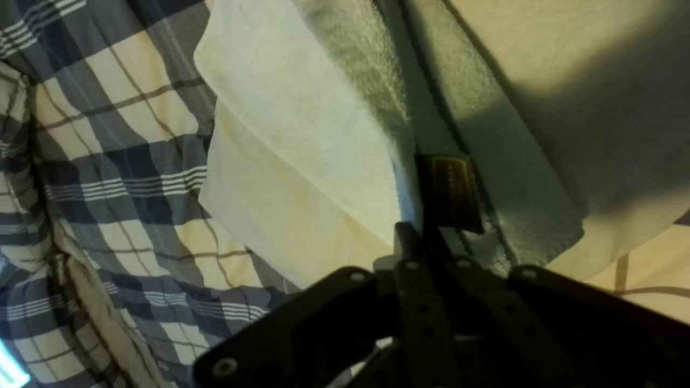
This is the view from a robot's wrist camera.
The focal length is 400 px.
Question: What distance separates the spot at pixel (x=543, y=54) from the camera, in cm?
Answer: 23.3 cm

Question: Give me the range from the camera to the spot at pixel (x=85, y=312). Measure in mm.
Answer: 1139 mm

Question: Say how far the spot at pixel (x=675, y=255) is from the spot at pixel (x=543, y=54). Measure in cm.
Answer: 24.0 cm

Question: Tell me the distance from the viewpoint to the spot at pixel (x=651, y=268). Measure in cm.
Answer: 35.4 cm

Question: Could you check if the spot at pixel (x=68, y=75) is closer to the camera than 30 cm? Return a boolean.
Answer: False

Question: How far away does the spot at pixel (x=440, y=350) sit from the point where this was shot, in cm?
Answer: 8.1 cm

